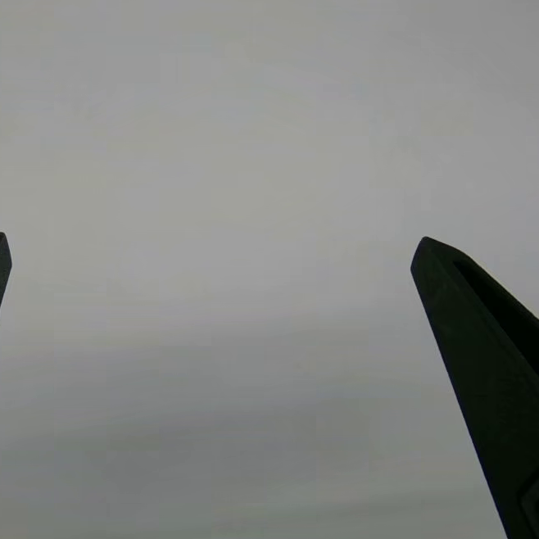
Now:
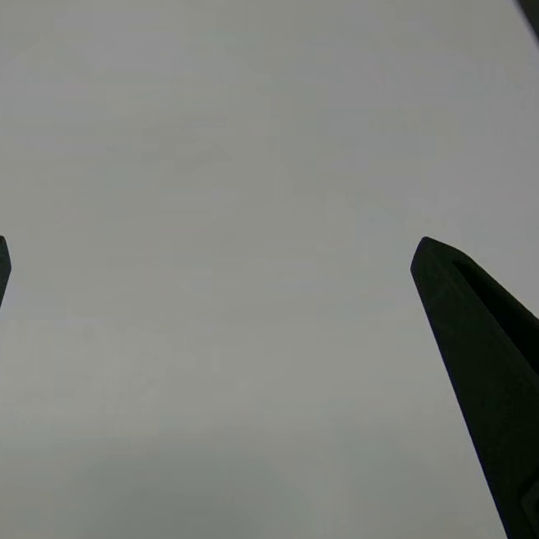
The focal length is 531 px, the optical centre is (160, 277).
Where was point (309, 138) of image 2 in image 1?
[382, 310]
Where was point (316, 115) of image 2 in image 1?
[391, 282]
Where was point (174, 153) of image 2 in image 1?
[259, 336]
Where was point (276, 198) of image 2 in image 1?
[348, 382]
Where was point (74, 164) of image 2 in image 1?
[169, 353]
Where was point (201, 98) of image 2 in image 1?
[284, 266]
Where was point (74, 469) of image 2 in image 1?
out of view
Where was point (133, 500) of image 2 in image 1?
out of view
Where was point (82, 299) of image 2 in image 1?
[188, 490]
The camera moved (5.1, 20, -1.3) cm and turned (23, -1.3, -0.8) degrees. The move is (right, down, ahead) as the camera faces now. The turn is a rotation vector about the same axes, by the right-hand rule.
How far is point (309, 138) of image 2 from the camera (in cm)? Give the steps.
Same point in image 1: (382, 310)
Lens distortion: small
Corrected for the turn = (382, 310) rotated by (-23, 1.3, 0.8) degrees = (421, 548)
Shift in y = 548 − 138 = 410 px
Pixels from centre = 548 − 277 = 271 px
Depth = (focal length × move down − pixels from centre × move ahead) ÷ shift = (531 × 20 − 271 × (-1.3)) ÷ 410 = (10620 − (-352.3)) ÷ 410 = 10972.3 ÷ 410 = 26.8 cm
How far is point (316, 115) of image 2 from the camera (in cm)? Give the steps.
Same point in image 1: (391, 282)
Lens distortion: small
Corrected for the turn = (391, 282) rotated by (-23, 1.3, 0.8) degrees = (426, 514)
Shift in y = 514 − 115 = 399 px
Pixels from centre = 514 − 277 = 237 px
Depth = (focal length × move down − pixels from centre × move ahead) ÷ shift = (531 × 20 − 237 × (-1.3)) ÷ 399 = (10620 − (-308.1)) ÷ 399 = 10928.1 ÷ 399 = 27.4 cm
